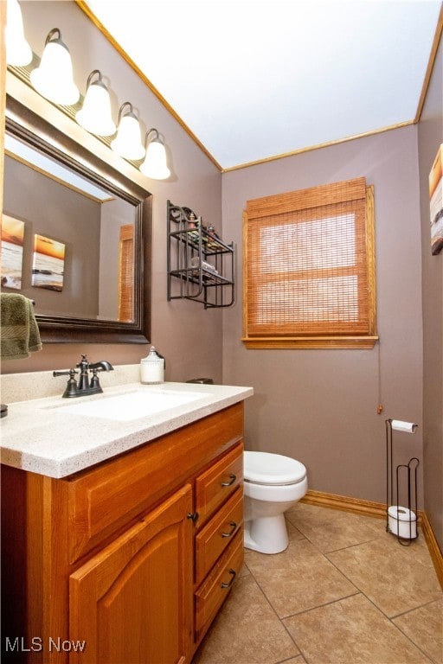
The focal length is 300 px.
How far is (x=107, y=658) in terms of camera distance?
2.10ft

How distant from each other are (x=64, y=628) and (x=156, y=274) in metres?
1.46

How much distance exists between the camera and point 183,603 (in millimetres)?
900

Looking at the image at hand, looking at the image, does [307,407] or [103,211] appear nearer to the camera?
[103,211]

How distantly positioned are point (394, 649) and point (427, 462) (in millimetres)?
968

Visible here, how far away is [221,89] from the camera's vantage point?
67.8 inches

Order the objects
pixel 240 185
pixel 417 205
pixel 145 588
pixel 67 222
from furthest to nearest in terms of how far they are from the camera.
pixel 240 185, pixel 417 205, pixel 67 222, pixel 145 588

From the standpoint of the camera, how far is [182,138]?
1.98 metres

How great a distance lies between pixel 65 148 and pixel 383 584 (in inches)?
92.1

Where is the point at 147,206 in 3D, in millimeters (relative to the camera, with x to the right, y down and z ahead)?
(-397, -676, 1637)

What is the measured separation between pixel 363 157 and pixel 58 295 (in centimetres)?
212

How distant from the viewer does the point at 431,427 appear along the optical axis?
5.55 feet

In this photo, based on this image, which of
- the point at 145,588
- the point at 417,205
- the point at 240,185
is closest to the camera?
the point at 145,588

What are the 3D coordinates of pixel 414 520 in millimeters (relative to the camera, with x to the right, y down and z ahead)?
(1111, 1081, 1750)

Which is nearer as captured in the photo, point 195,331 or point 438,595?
point 438,595

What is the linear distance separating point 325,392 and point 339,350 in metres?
0.31

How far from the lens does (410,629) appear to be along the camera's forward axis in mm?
1179

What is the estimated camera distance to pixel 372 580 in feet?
4.71

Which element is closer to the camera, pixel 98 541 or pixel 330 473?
pixel 98 541

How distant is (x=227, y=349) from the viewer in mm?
2457

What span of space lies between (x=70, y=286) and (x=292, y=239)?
1609mm

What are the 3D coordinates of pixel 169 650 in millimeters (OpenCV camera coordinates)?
(-144, 875, 836)

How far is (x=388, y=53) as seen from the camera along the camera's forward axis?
1523 millimetres
